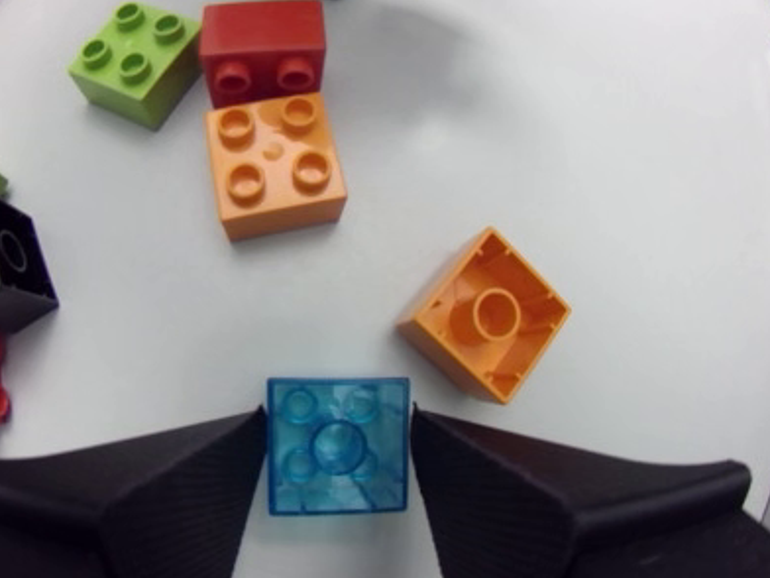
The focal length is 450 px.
Query: If you cut out the green brick at (134, 67) and the orange brick at (270, 140) and pasted them in a row keeping their left-to-right order, which would be leftmost, the orange brick at (270, 140) or the green brick at (134, 67)?
Result: The green brick
Query: If a spotlight sweeping sideways lit the green brick at (134, 67) first and then the orange brick at (270, 140), which way was it moving, right or left?
Result: Right
Query: Ranked by vertical place in the image, with rank 1 nearest the top edge, which of the orange brick at (270, 140) or the blue brick at (336, 417) has the higher-numbered rank?
Result: The blue brick
